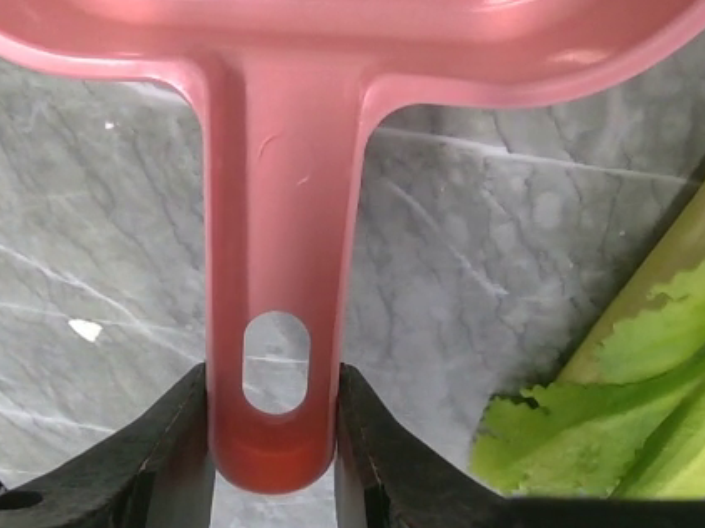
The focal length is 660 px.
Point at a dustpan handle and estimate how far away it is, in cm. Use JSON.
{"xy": [283, 144], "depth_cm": 11.6}
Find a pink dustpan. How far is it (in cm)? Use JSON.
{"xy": [303, 19], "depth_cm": 12.9}
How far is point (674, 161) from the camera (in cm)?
14.4
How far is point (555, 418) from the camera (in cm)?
17.7
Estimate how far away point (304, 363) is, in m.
0.196
